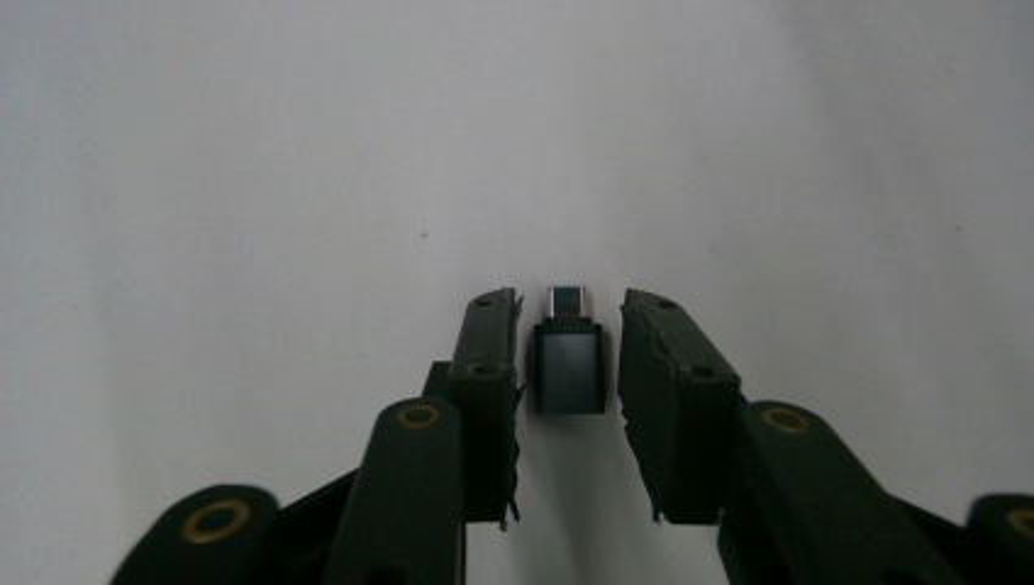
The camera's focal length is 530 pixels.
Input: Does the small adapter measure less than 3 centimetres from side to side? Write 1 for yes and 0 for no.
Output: 1
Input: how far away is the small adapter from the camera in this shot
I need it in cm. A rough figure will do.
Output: 11
